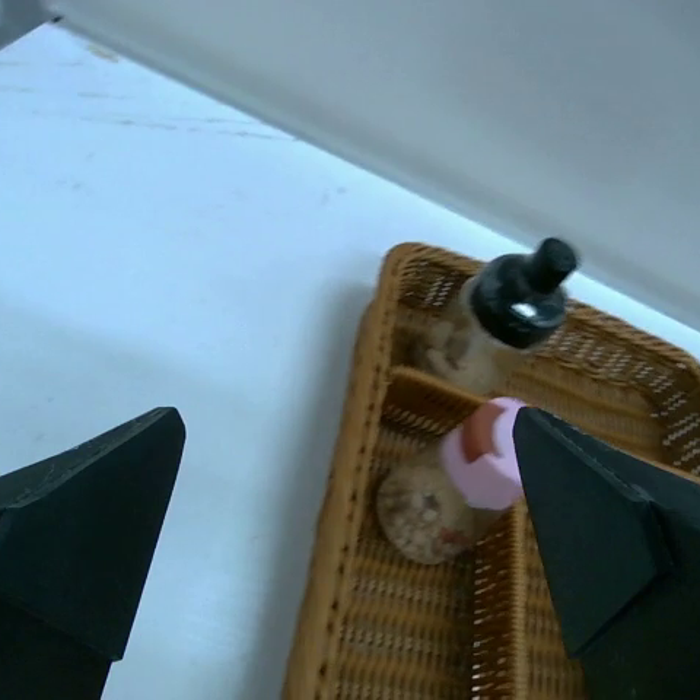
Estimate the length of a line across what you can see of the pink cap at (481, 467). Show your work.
Actual size ≈ 5.0 cm
Edge pixels: (480, 506), (483, 404)
Size in the image = √((483 − 480)² + (506 − 404)²) = 102 px
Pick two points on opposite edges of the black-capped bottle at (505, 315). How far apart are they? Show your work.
Actual size ≈ 5.9 cm
Edge pixels: (467, 280), (538, 345)
Size in the image = √((538 − 467)² + (345 − 280)²) = 96 px
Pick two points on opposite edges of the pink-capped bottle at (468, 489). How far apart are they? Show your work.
Actual size ≈ 4.9 cm
Edge pixels: (437, 444), (492, 523)
Size in the image = √((492 − 437)² + (523 − 444)²) = 96 px
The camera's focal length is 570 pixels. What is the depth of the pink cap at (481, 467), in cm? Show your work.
Depth = focal length × actual size / size in the image = 570 × 5.0 / 102 = 27.9 cm
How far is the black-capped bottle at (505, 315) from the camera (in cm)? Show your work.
Depth = focal length × actual size / size in the image = 570 × 5.9 / 96 = 35.0 cm
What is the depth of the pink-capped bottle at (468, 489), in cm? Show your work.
Depth = focal length × actual size / size in the image = 570 × 4.9 / 96 = 29.1 cm
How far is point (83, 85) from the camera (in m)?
0.478
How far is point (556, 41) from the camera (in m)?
0.464
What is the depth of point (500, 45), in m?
0.477
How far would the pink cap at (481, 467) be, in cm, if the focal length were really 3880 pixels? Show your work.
Depth = focal length × actual size / size in the image = 3880 × 5.0 / 102 = 190.2 cm
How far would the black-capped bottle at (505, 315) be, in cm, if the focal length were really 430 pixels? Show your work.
Depth = focal length × actual size / size in the image = 430 × 5.9 / 96 = 26.4 cm
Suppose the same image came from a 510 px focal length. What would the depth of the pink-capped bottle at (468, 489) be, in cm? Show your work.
Depth = focal length × actual size / size in the image = 510 × 4.9 / 96 = 26.0 cm
